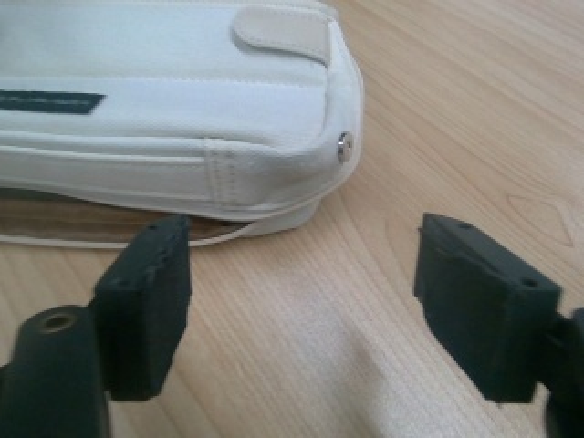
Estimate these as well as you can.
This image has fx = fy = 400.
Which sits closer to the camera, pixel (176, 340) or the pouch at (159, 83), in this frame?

pixel (176, 340)

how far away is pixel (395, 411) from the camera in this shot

0.136 m

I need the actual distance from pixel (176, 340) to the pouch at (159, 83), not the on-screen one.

0.105 m

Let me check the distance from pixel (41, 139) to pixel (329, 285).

0.116 m

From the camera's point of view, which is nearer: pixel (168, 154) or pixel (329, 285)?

pixel (168, 154)

